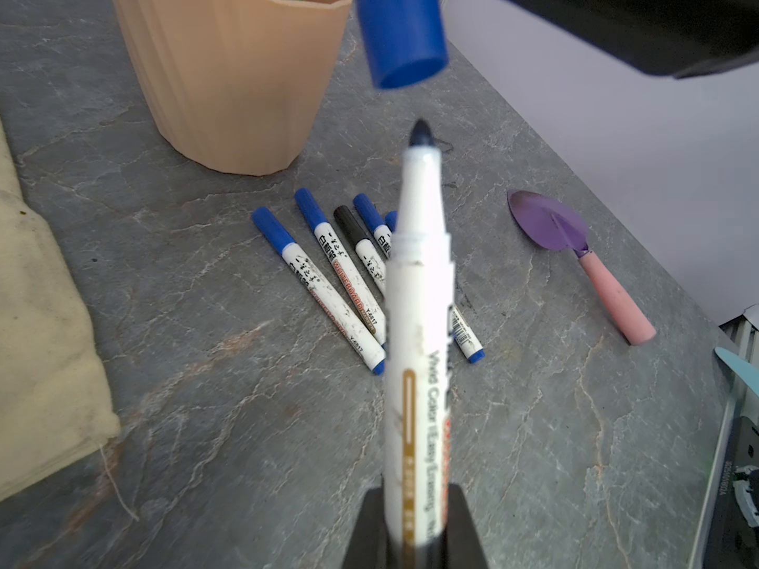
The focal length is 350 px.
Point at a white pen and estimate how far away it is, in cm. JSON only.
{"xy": [419, 326], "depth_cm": 6.2}
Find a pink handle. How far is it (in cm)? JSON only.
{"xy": [616, 299], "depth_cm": 35.7}
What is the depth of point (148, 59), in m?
0.198
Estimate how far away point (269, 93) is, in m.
0.211
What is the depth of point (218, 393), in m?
0.190
